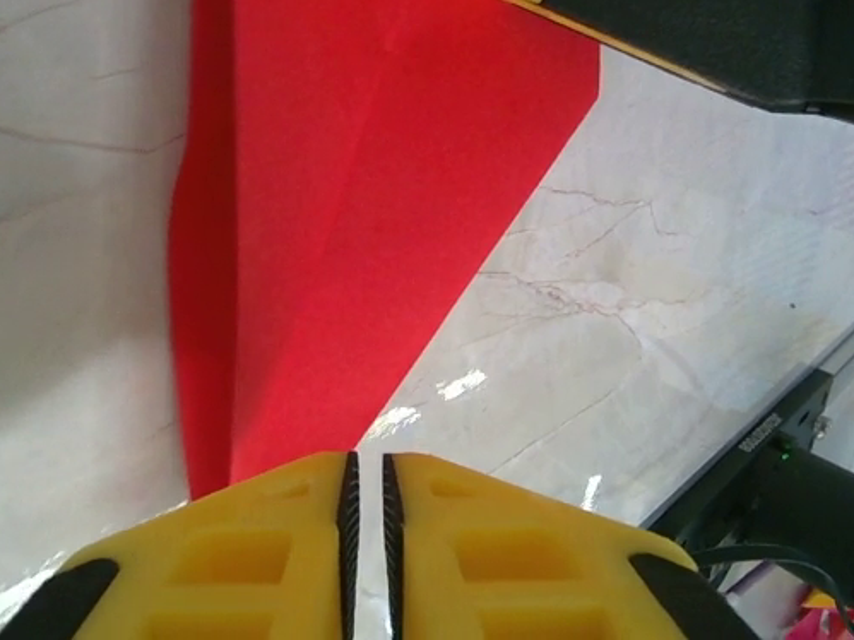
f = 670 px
Seen from the gripper's frame, the fingertips reach the red sheet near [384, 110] by moving 0.003 m to the right, 0.038 m up and 0.055 m forward.
